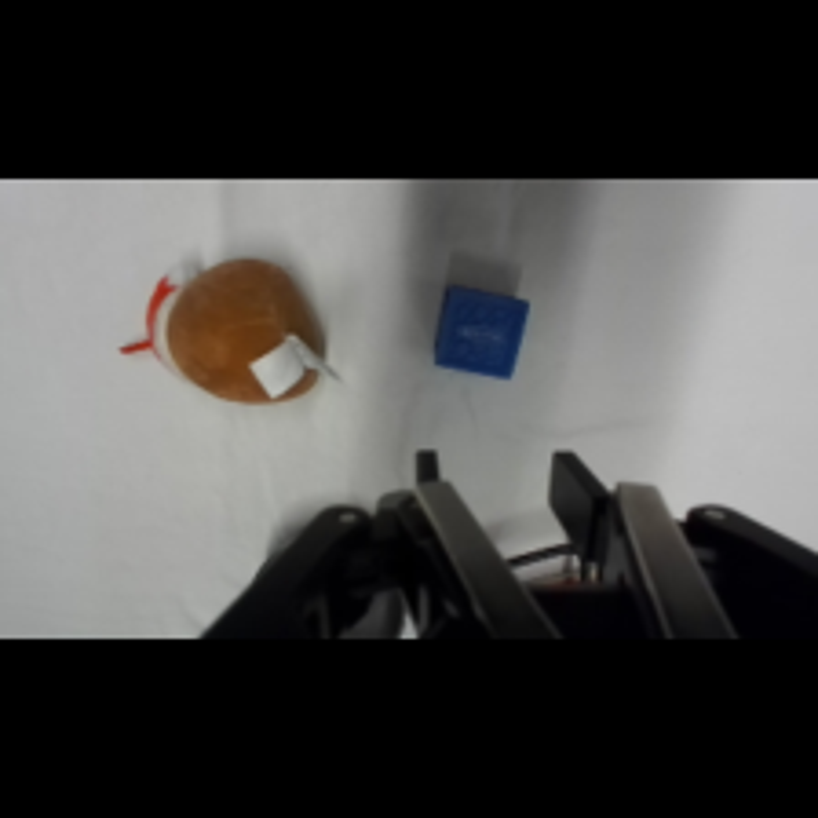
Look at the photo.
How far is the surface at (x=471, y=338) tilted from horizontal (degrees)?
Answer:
7
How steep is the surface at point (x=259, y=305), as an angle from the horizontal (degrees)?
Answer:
36
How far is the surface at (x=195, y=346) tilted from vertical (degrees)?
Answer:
71
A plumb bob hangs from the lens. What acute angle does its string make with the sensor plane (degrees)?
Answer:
75
